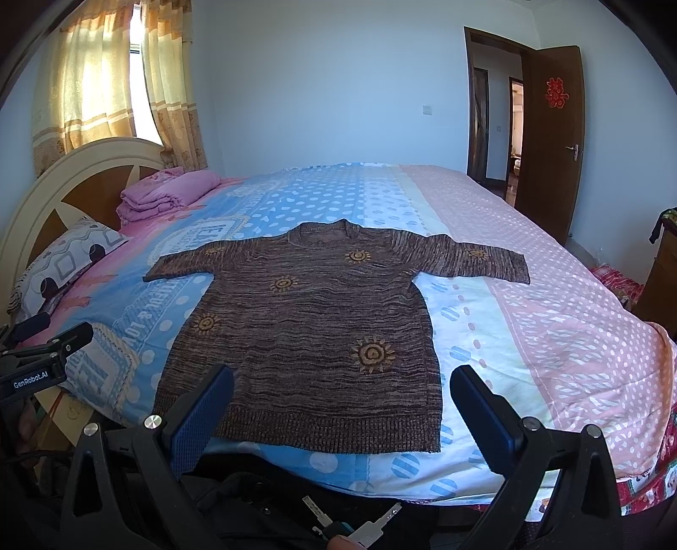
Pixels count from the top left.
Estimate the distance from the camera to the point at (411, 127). approx. 204.6cm
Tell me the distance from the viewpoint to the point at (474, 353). approx. 32.2cm
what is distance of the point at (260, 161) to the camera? approx. 231.8cm
